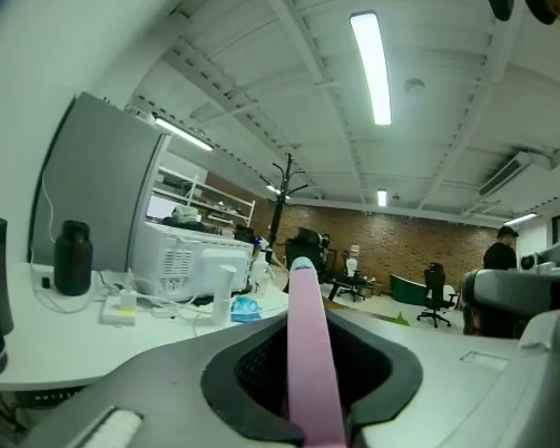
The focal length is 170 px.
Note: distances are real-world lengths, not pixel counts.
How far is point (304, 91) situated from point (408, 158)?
6.553 feet

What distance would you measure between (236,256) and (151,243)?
1.094ft

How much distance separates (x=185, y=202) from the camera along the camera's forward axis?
10.918 feet

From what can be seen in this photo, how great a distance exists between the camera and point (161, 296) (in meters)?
0.471

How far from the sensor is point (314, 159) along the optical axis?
10.787 feet

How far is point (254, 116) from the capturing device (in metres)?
2.391

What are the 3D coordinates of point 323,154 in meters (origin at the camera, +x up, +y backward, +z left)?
(1.337, -2.988, -0.812)

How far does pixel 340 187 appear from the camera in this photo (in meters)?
4.283

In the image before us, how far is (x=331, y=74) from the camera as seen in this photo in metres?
1.337

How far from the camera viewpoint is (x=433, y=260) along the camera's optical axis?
3350 mm

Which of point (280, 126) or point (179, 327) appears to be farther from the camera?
point (280, 126)

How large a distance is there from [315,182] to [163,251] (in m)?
4.271

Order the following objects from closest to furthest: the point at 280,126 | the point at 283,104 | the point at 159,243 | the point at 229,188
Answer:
the point at 159,243, the point at 283,104, the point at 280,126, the point at 229,188

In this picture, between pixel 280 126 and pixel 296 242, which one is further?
pixel 280 126

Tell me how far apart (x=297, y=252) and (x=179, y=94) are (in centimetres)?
290.9

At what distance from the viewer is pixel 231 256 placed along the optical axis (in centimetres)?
68.8

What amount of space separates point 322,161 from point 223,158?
2333 mm

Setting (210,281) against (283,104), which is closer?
(210,281)

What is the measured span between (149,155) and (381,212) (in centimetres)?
493.3

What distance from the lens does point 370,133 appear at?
2022 millimetres

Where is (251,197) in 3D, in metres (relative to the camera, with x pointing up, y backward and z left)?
(0.823, -5.246, 0.917)

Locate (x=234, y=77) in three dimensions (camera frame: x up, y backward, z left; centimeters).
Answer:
(180.0, -166.9, 60.4)

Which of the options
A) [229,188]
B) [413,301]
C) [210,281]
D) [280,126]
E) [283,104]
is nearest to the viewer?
[210,281]
